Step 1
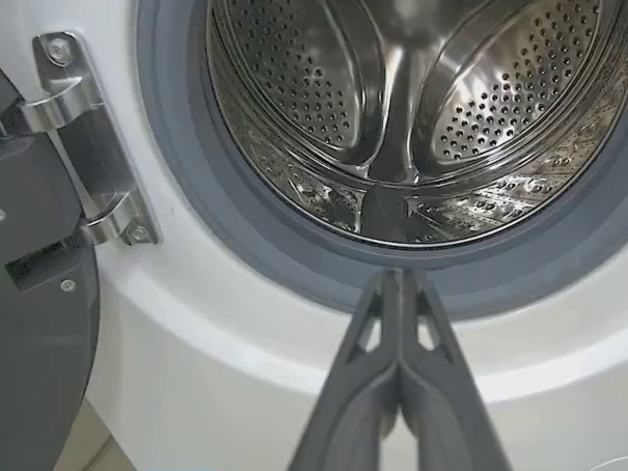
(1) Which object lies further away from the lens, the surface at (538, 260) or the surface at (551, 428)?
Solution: the surface at (551, 428)
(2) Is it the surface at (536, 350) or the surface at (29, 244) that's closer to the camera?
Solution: the surface at (29, 244)
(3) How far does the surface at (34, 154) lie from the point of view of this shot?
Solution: 0.299 metres
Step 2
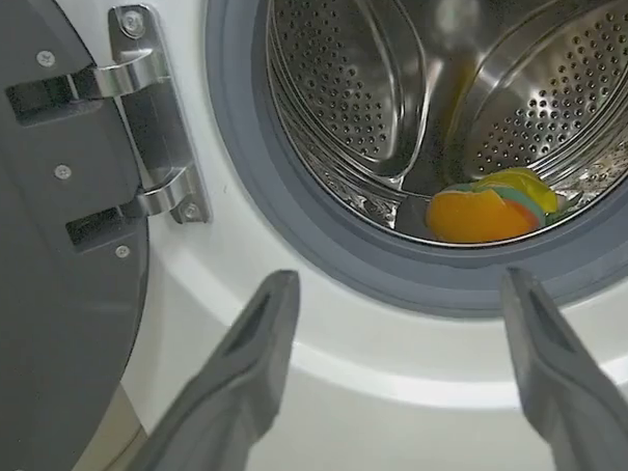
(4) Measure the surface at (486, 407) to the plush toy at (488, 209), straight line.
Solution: 0.240 metres
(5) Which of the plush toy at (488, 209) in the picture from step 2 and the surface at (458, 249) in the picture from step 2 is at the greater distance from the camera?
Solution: the plush toy at (488, 209) in the picture from step 2
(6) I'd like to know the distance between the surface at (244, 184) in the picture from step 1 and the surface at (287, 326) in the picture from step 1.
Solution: 0.118 metres
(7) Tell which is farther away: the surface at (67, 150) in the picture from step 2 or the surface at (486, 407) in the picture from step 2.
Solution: the surface at (486, 407) in the picture from step 2
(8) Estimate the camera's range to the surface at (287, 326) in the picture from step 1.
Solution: 0.420 metres
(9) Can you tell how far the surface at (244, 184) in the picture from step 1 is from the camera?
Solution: 0.406 metres
